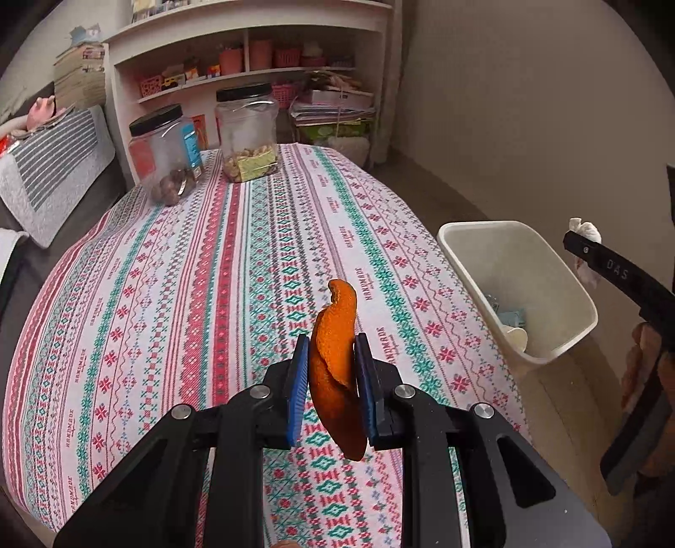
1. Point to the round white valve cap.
I don't see the round white valve cap anywhere in the frame.
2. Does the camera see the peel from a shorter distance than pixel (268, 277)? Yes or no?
yes
